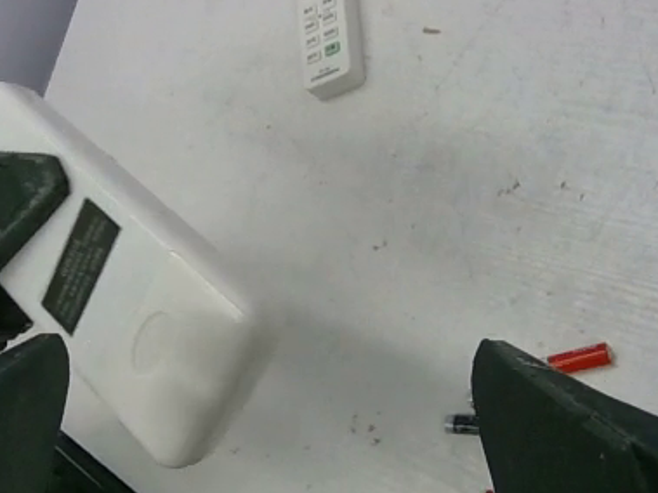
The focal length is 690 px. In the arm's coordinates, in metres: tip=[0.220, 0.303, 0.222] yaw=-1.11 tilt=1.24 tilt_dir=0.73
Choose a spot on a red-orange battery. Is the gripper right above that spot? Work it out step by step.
Red-orange battery: pixel (594, 356)
Where the gripper would land: (560, 413)
Offset right in the image ≈ 0.020 m
Offset up in the image ≈ 0.022 m
Image right, in the arm's axes = (cos(yaw), sin(yaw)) = (cos(-1.11), sin(-1.11)) = (0.445, -0.896)
Image up, in the arm's axes = (-sin(yaw), cos(yaw)) = (0.896, 0.445)
Move = offset right * image right + offset up * image up = 0.020 * (0.445, -0.896) + 0.022 * (0.896, 0.445) = (0.029, -0.008) m
Goal = tip + move = (0.220, 0.303) + (0.029, -0.008) = (0.249, 0.295) m
Length of the move = sqrt(0.029^2 + (-0.008)^2) = 0.030 m
Lined up (within 0.02 m)? 0.030 >= 0.02, so no
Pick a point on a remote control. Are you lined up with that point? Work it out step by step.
Remote control: pixel (332, 66)
Where the gripper would land: (560, 413)
Offset right in the image ≈ -0.104 m
Offset up in the image ≈ 0.210 m
Image right, in the arm's axes = (cos(yaw), sin(yaw)) = (cos(-1.11), sin(-1.11)) = (0.445, -0.896)
Image up, in the arm's axes = (-sin(yaw), cos(yaw)) = (0.896, 0.445)
Move = offset right * image right + offset up * image up = -0.104 * (0.445, -0.896) + 0.210 * (0.896, 0.445) = (0.142, 0.187) m
Goal = tip + move = (0.220, 0.303) + (0.142, 0.187) = (0.362, 0.490) m
Length of the move = sqrt(0.142^2 + 0.187^2) = 0.235 m
Lined up (within 0.02 m)? 0.235 >= 0.02, so no
